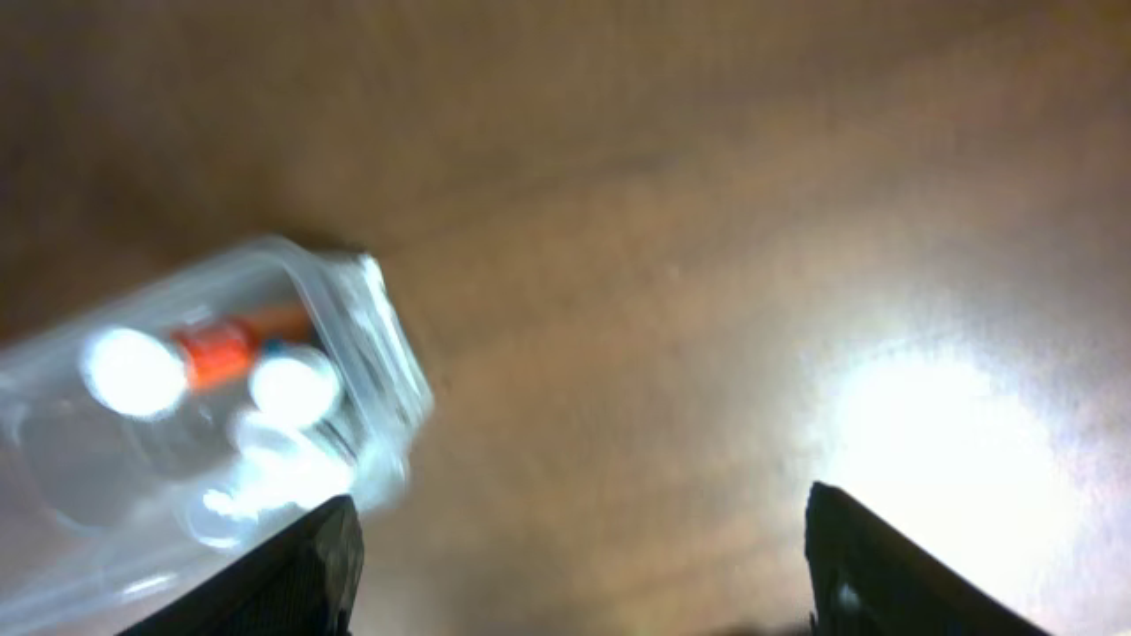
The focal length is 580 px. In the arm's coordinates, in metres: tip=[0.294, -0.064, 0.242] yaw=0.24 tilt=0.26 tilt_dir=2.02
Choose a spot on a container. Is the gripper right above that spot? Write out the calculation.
Container: pixel (138, 504)
Spot straight below the gripper: (587, 302)
Error right in the picture ≈ -0.308 m
Error up in the picture ≈ -0.144 m
Picture right, in the arm's axes = (cos(yaw), sin(yaw)) = (cos(0.24), sin(0.24)) = (0.971, 0.238)
Picture up, in the arm's axes = (-sin(yaw), cos(yaw)) = (-0.238, 0.971)
Move = error right × picture right + error up × picture up = -0.308 × (0.971, 0.238) + (-0.144) × (-0.238, 0.971) = (-0.265, -0.213) m
Target = tip + move = (0.294, -0.064) + (-0.265, -0.213) = (0.029, -0.277) m
Length of the move = √((-0.265)² + (-0.213)²) = 0.340 m
Lined up (within 0.02 m)? 0.340 ≥ 0.02, so no
